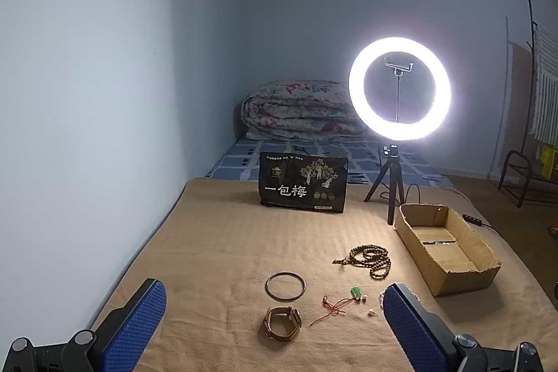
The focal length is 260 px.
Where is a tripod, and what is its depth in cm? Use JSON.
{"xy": [399, 84], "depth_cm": 54.1}
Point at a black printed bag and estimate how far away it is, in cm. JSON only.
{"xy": [303, 189], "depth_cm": 69.8}
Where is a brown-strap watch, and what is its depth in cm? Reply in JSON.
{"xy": [282, 323], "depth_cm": 39.2}
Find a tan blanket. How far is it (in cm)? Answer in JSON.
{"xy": [228, 263], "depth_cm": 51.9}
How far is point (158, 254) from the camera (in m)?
0.533
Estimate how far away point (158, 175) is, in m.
0.636
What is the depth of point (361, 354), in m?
0.332
